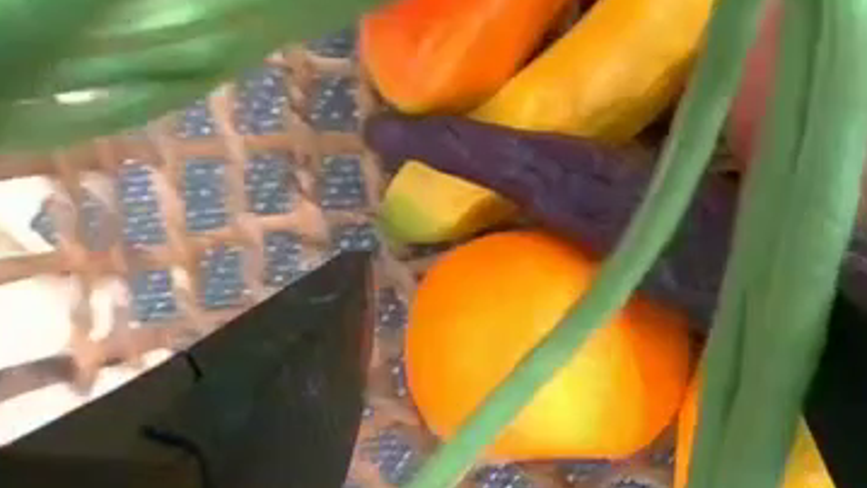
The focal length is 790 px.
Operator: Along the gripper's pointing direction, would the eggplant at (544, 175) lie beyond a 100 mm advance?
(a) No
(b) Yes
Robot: (a) No
